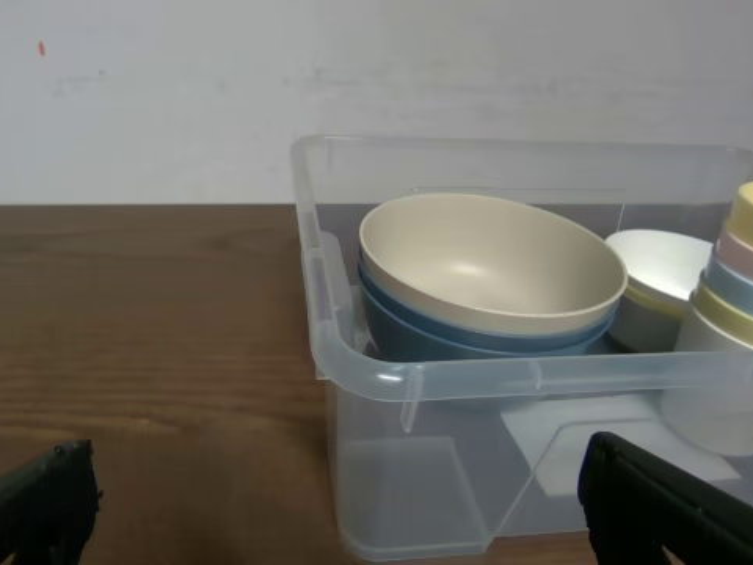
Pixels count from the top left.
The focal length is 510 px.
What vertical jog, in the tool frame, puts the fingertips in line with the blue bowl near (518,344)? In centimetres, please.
7.6 down
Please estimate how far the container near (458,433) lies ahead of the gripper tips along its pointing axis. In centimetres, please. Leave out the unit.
7.8
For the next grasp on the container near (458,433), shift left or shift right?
right
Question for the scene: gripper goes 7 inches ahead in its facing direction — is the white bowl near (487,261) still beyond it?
yes
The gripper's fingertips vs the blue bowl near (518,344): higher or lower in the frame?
lower
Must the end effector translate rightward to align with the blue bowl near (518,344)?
yes
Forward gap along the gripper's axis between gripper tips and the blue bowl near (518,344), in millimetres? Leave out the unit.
157
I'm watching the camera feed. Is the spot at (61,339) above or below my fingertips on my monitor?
above
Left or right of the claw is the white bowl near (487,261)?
right
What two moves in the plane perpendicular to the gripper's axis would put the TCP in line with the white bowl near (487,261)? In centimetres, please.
12.3 to the right, 8.5 down
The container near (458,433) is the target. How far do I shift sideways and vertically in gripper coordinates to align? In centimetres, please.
5.1 to the right, 6.5 down
